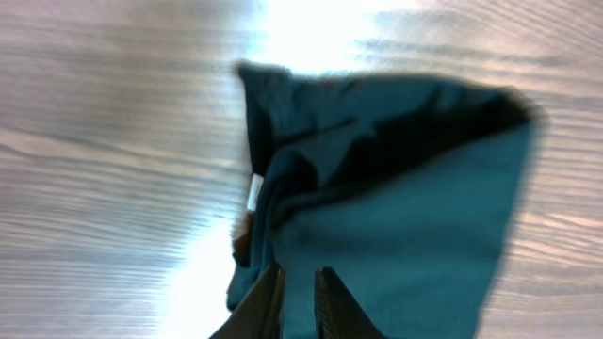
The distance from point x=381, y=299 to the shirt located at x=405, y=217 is 7 cm.
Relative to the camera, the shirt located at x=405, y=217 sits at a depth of 22 cm.
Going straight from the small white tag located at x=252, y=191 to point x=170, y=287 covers 9 cm.
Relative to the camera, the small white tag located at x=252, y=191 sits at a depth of 20 cm.
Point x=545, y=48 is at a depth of 22 cm.
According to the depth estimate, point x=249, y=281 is 22 cm from the camera.
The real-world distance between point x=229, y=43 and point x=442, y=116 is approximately 15 cm.
